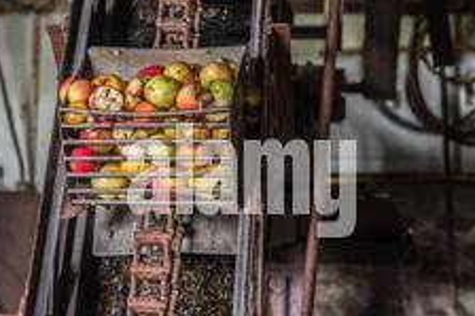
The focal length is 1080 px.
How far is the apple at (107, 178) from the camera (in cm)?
311.7
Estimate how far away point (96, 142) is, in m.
3.07
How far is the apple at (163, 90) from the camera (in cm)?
305.7
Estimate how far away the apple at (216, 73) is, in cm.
313.3
